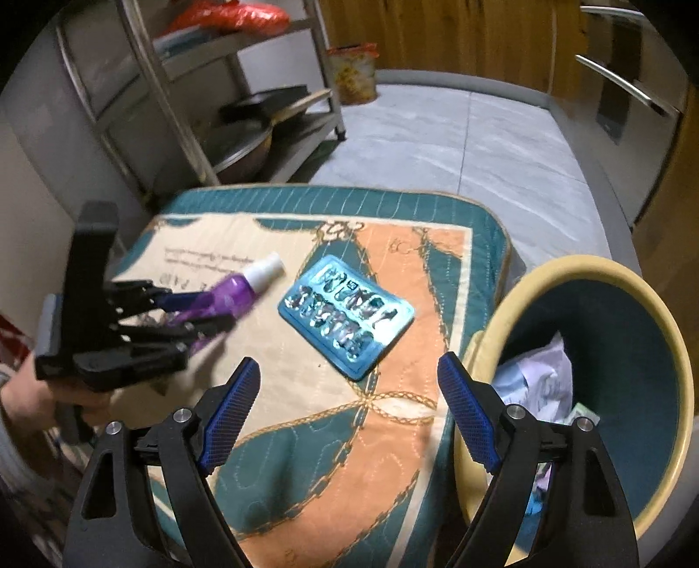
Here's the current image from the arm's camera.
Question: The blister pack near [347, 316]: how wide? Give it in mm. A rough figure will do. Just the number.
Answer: 67

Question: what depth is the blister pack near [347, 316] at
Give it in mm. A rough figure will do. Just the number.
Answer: 199

